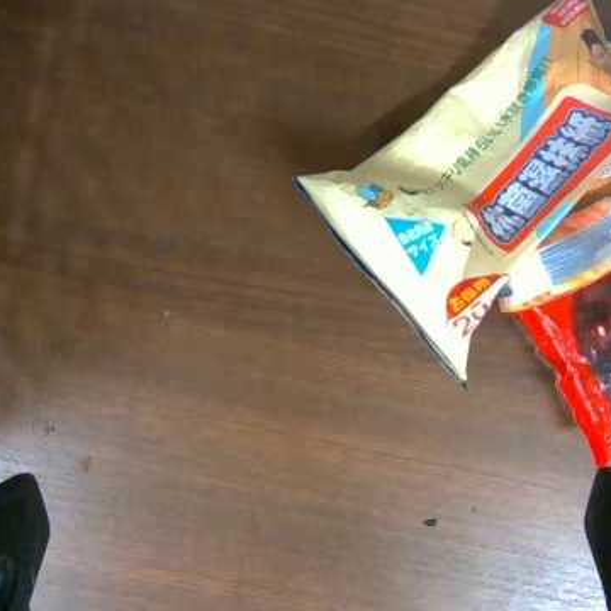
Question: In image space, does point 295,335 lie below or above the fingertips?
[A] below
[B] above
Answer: B

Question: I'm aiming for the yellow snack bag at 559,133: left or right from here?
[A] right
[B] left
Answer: A

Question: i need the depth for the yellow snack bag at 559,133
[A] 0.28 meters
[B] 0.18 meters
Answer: A

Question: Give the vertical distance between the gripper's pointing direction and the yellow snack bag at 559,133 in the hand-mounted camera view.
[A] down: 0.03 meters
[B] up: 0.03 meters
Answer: B

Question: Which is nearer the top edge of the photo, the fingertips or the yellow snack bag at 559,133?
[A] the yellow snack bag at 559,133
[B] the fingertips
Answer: A

